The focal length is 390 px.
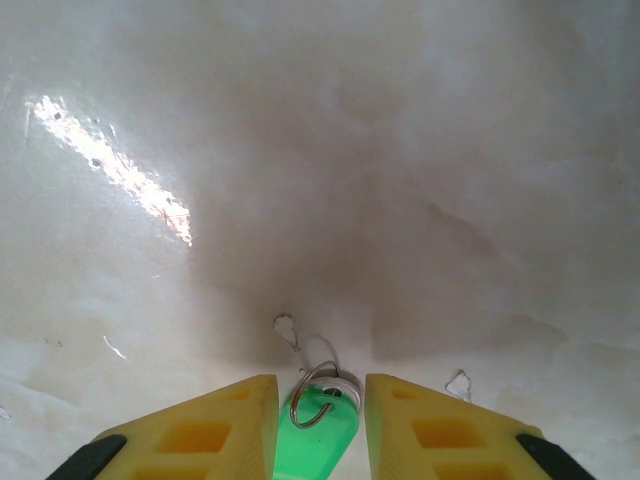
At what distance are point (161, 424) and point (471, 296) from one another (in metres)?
0.072

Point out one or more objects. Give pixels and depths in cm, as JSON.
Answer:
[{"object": "green key", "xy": [322, 435], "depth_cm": 10.7}]

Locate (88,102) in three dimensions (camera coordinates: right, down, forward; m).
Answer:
(-0.042, -0.026, 0.070)

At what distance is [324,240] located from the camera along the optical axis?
86mm

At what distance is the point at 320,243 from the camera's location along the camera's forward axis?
0.086 meters

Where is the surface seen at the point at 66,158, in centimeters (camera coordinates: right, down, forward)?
(-4.9, -1.6, 7.5)

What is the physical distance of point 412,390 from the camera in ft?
0.262

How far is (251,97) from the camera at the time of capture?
0.072 m

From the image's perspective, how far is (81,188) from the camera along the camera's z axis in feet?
0.255

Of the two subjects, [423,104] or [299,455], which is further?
[299,455]

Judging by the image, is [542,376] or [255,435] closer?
[255,435]

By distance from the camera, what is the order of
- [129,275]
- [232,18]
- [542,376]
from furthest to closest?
[542,376] > [129,275] > [232,18]

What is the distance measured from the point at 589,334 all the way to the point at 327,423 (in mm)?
73

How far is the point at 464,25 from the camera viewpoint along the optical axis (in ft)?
0.224

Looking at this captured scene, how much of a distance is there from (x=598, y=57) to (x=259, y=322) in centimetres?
8.8

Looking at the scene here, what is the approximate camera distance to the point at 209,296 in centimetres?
9.1

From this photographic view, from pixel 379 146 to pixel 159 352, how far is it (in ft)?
0.237

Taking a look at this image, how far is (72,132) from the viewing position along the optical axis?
7.3 centimetres
